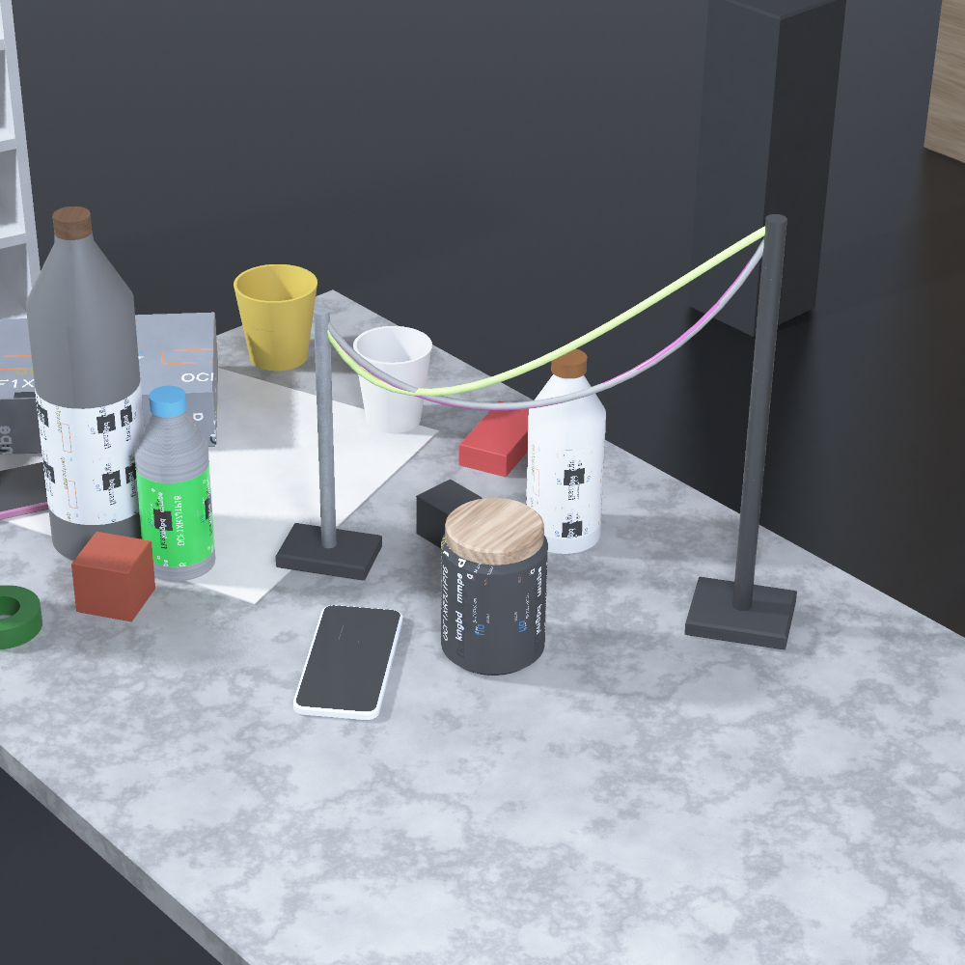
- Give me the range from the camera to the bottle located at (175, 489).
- 1.86 m
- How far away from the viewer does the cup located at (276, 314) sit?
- 2.17 m
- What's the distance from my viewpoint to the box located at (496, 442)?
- 2.06 m
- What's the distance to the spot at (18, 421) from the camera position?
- 2.06 m
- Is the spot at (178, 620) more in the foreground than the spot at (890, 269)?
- yes
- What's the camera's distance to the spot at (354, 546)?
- 1.93 m
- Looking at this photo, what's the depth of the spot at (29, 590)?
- 1.86 m
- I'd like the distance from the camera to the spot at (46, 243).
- 4.06 m
